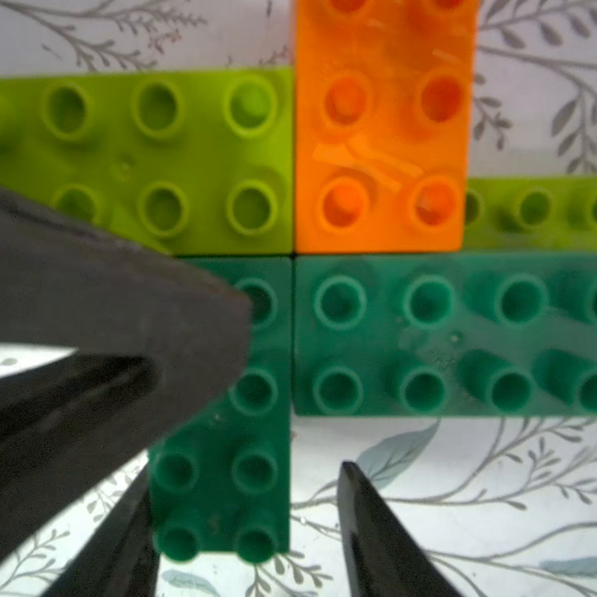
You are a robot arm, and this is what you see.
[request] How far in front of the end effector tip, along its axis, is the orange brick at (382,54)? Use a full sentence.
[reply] The axial distance from the jaws to the orange brick at (382,54) is 2 centimeters.
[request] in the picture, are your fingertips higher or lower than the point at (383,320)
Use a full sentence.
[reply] In the picture, the fingertips appear lower than the point at (383,320).
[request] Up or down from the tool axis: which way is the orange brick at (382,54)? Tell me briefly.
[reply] It's up in the gripper's frame.
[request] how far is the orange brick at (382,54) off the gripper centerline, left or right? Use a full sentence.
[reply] To be in line with the orange brick at (382,54), the fingertips should slide 3 centimeters right.
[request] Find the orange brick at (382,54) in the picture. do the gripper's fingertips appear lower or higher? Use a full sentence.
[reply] The gripper's fingertips are lower in the picture.
